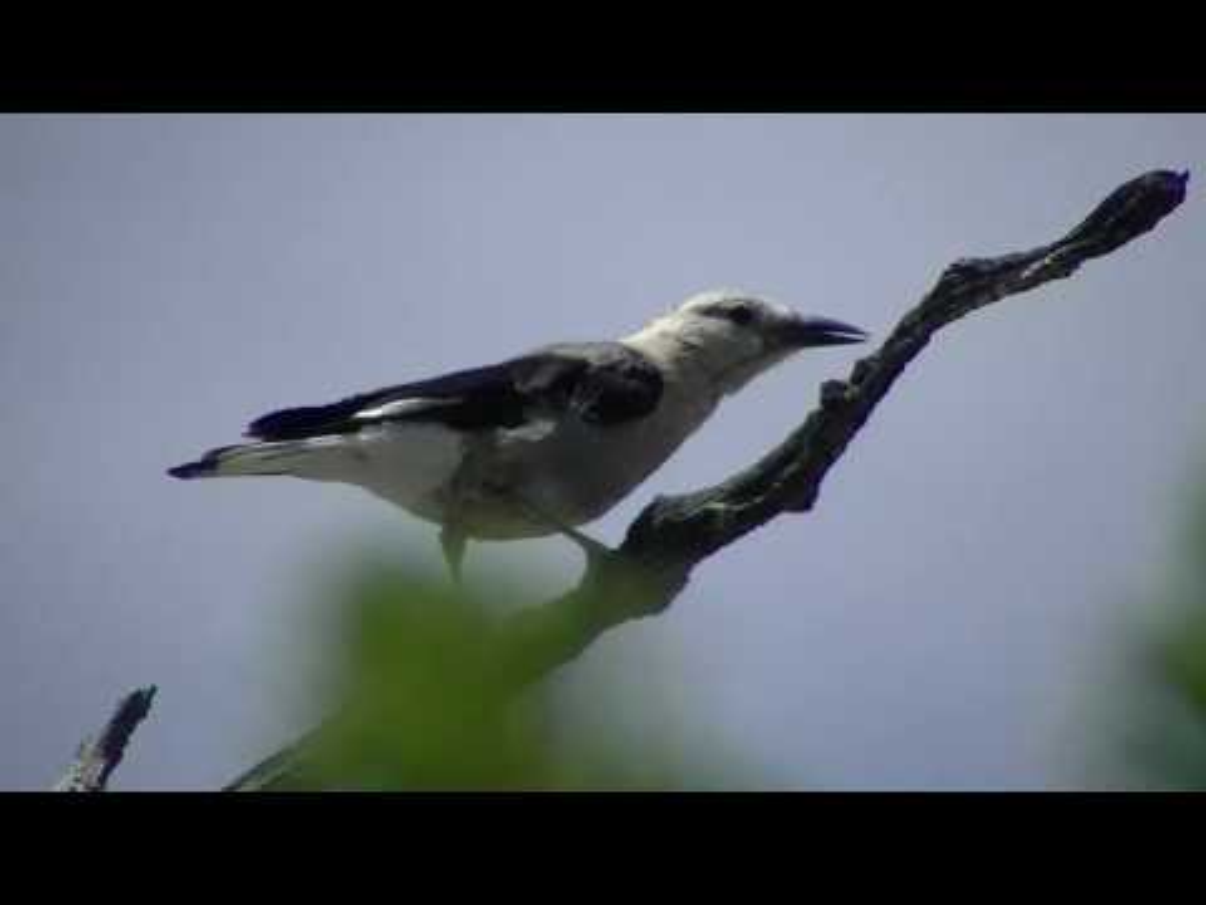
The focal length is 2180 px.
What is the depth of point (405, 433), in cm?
94.0
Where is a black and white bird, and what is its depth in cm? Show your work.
Location: (531, 421)
Edges: (174, 476), (863, 335)
Span in pixels = sqrt((863 - 174)^2 + (476 - 335)^2) = 703 px
Physical span ≈ 30.4 cm
Distance = focal length * physical span / span in pixels = 2180 * 30.4 / 703 = 94.3 cm
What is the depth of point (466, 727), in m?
0.49
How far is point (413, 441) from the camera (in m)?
0.94
